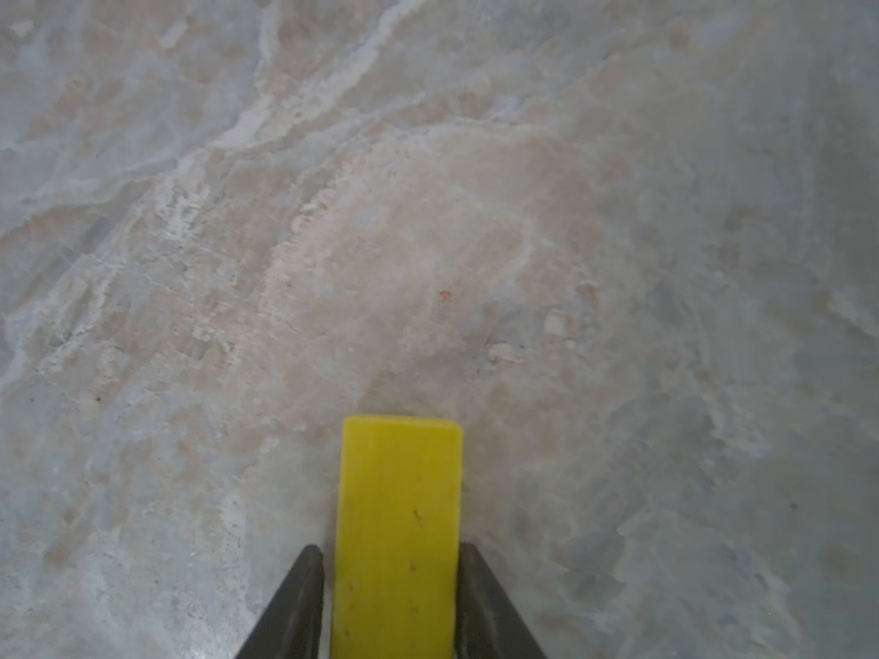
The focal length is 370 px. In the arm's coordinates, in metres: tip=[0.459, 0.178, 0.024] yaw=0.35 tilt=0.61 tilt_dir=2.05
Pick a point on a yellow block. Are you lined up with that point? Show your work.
Yellow block: at (398, 485)
Spot straight below the gripper: (389, 560)
Gap right in the image: about 0.003 m
Gap up in the image: about 0.019 m
Image right, in the arm's axes = (cos(yaw), sin(yaw)) = (cos(0.35), sin(0.35)) = (0.939, 0.343)
Image up, in the arm's axes = (-sin(yaw), cos(yaw)) = (-0.343, 0.939)
Move = gap right * image right + gap up * image up = 0.003 * (0.939, 0.343) + 0.019 * (-0.343, 0.939) = (-0.004, 0.019) m
Target = tip + move = (0.459, 0.178) + (-0.004, 0.019) = (0.455, 0.197) m
Length of the move = sqrt((-0.004)^2 + 0.019^2) = 0.019 m
Lined up (within 0.02 m)? 0.019 < 0.02, so yes
